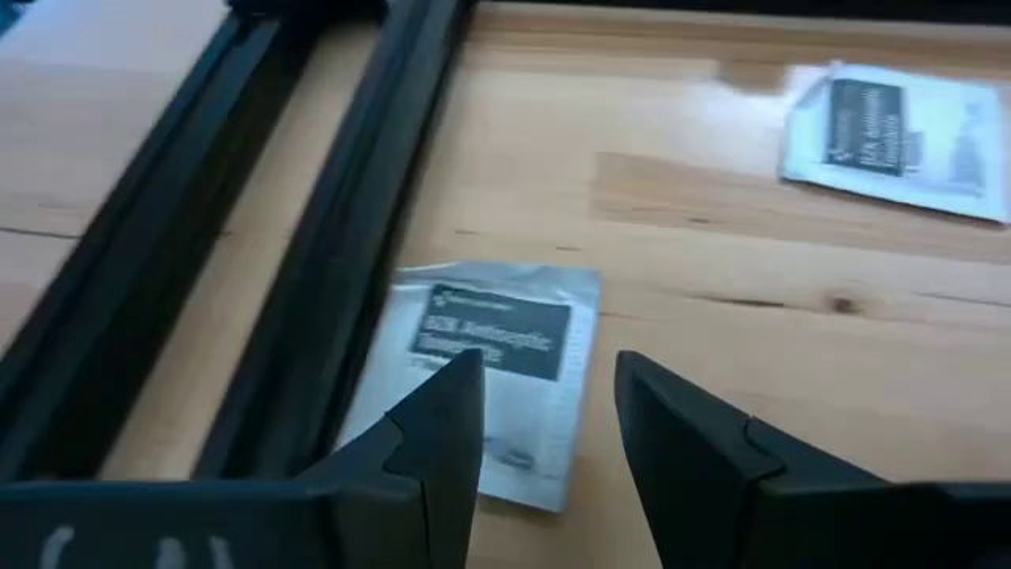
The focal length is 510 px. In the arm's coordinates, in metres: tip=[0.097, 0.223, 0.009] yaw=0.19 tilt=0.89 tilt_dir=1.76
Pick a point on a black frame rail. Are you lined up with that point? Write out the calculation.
Black frame rail: pixel (326, 271)
Spot straight below the gripper: (551, 405)
Error right in the image ≈ -0.057 m
Error up in the image ≈ 0.031 m
Image right, in the arm's axes = (cos(yaw), sin(yaw)) = (cos(0.19), sin(0.19)) = (0.982, 0.189)
Image up, in the arm's axes = (-sin(yaw), cos(yaw)) = (-0.189, 0.982)
Move = error right × image right + error up × image up = -0.057 × (0.982, 0.189) + 0.031 × (-0.189, 0.982) = (-0.062, 0.020) m
Target = tip + move = (0.097, 0.223) + (-0.062, 0.020) = (0.035, 0.243) m
Length of the move = √((-0.062)² + 0.020²) = 0.065 m
Lined up (within 0.02 m)? 0.065 ≥ 0.02, so no
